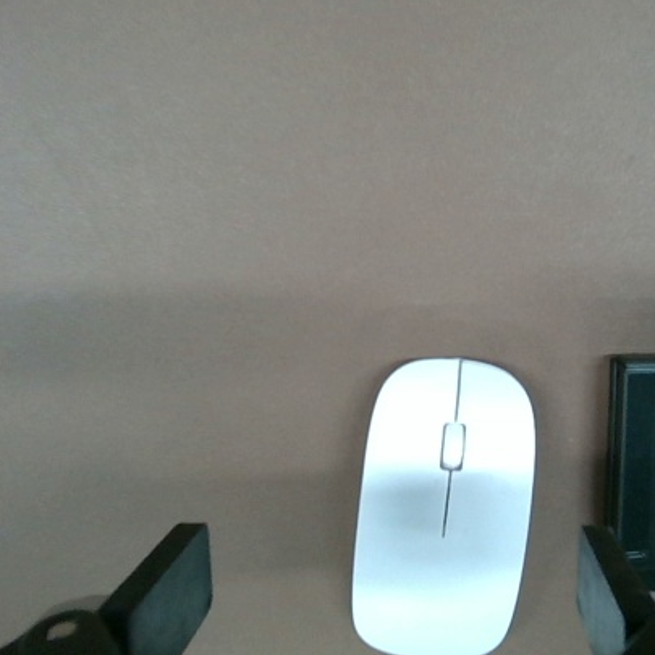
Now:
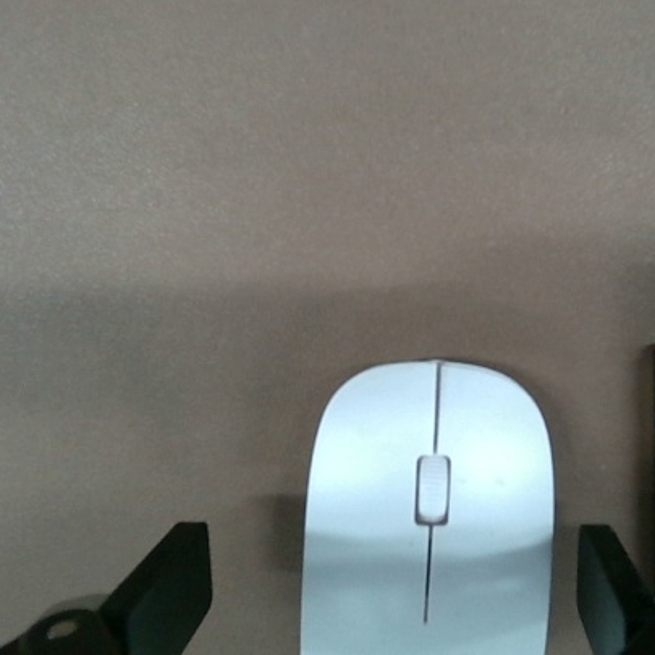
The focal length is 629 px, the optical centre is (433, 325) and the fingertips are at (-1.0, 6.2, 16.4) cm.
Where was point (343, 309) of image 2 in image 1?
[393, 319]
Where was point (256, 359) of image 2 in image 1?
[329, 352]
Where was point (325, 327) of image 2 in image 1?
[380, 331]
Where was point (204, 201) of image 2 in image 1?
[297, 237]
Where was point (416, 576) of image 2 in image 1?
[439, 502]
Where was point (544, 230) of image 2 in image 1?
[538, 271]
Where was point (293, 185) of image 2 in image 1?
[364, 231]
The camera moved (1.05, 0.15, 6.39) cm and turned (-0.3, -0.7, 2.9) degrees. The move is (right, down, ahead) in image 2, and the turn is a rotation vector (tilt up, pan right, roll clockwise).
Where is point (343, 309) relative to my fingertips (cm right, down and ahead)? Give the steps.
Same point in image 1: (393, 319)
Lens distortion: small
Corrected for the turn = (393, 319) rotated by (0.3, 0.7, -2.9) degrees = (400, 318)
Disparity in x = 400 - 343 = 57 px
Pixels from centre = 400 - 433 = -33 px
Depth = (focal length × move right - pixels from centre × move ahead) / disparity = (629 × 1.05 - (-33) × 6.39) / 57 = (660.45 - (-210.87)) / 57 = 871.32 / 57 = 15.3 cm
Right of the camera = (x - centre x) × depth / focal length = (343 - 433) × 15.3 / 629 = -2.2 cm
Down from the camera = (y - centre y) × depth / focal length = (309 - 325) × 15.3 / 629 = -0.4 cm
From the fingertips = (right, down, depth) - fingertips = (-2.2, -0.4, 15.3) - (-1.0, 6.2, 16.4) = (-1.2, -6.6, -1.1) cm
Would the fingertips close on that exact spot? no
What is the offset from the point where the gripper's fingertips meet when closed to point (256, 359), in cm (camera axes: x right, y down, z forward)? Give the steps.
Same point in image 1: (329, 352)
Lens distortion: small
Corrected for the turn = (329, 352) rotated by (0.3, 0.7, -2.9) degrees = (338, 354)
Disparity in x = 338 - 256 = 82 px
Pixels from centre = 338 - 433 = -95 px
Depth = (focal length × move right - pixels from centre × move ahead) / disparity = (629 × 1.05 - (-95) × 6.39) / 82 = (660.45 - (-607.05)) / 82 = 1267.5 / 82 = 15.5 cm
Right of the camera = (x - centre x) × depth / focal length = (256 - 433) × 15.5 / 629 = -4.4 cm
Down from the camera = (y - centre y) × depth / focal length = (359 - 325) × 15.5 / 629 = 0.8 cm
From the fingertips = (right, down, depth) - fingertips = (-4.4, 0.8, 15.5) - (-1.0, 6.2, 16.4) = (-3.4, -5.4, -0.9) cm
Would the fingertips close on that exact spot? no
